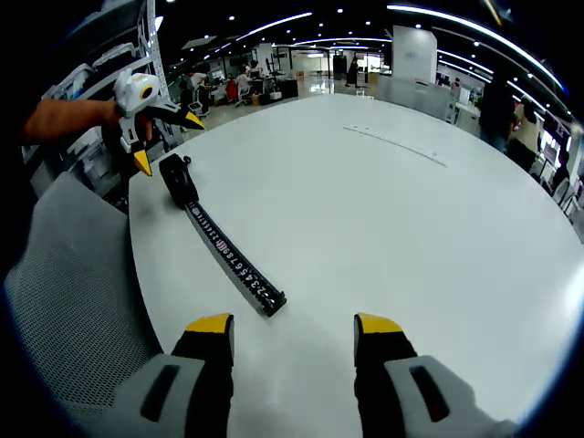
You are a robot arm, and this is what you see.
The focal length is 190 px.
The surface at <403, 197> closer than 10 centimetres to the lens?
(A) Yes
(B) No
B
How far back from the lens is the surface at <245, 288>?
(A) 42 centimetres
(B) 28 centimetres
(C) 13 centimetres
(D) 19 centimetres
D
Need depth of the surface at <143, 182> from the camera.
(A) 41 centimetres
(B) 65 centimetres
A
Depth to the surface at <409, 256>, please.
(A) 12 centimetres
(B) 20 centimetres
B
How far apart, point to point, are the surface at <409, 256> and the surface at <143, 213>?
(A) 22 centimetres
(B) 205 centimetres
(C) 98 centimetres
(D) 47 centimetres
D
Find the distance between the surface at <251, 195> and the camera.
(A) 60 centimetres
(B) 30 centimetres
B
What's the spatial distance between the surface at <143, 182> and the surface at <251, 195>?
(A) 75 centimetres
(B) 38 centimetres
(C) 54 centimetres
B
